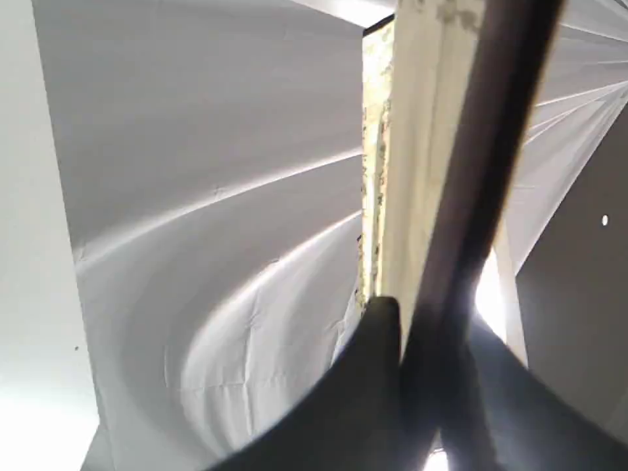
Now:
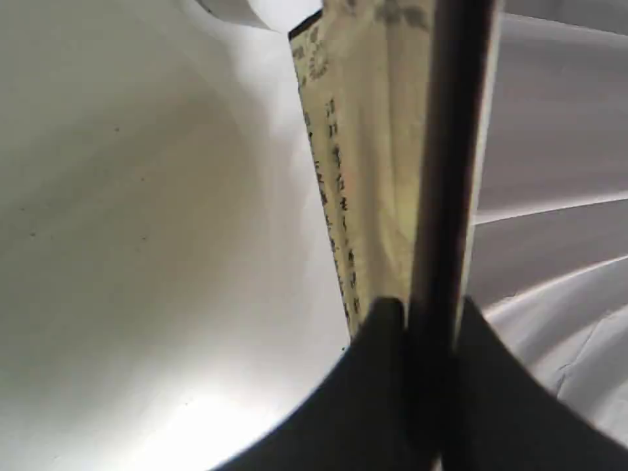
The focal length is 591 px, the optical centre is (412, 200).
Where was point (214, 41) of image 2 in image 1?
out of view
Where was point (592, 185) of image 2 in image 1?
[331, 145]
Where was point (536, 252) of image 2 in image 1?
[289, 215]
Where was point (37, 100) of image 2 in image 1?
out of view
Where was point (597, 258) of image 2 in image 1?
[346, 212]
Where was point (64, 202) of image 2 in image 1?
out of view
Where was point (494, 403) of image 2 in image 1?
on the gripper
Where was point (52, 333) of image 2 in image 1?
out of view
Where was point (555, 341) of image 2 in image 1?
[321, 295]
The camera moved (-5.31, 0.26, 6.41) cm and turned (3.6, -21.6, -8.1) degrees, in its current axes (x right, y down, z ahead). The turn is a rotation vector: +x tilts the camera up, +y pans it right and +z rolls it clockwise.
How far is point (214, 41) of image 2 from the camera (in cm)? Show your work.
Same point in image 1: out of view, so can't triangulate
Depth by eye ~ 31.8 cm
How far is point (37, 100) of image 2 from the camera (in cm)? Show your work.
Same point in image 1: out of view, so can't triangulate
Depth by eye ~ 22.1 cm
